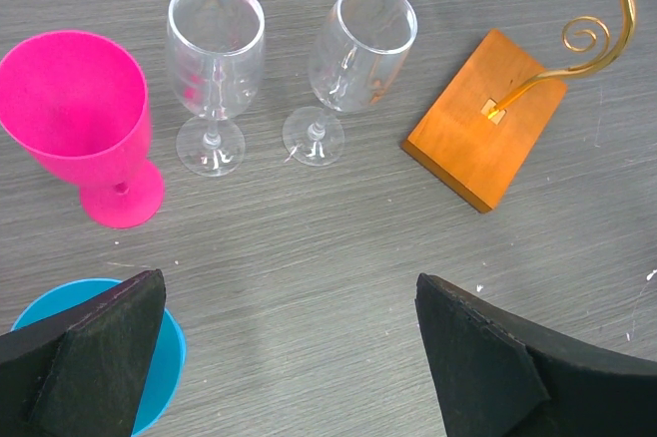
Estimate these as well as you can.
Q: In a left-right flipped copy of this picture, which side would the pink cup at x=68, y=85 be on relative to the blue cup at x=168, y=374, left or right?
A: right
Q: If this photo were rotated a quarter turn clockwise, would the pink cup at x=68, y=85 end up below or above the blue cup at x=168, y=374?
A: above
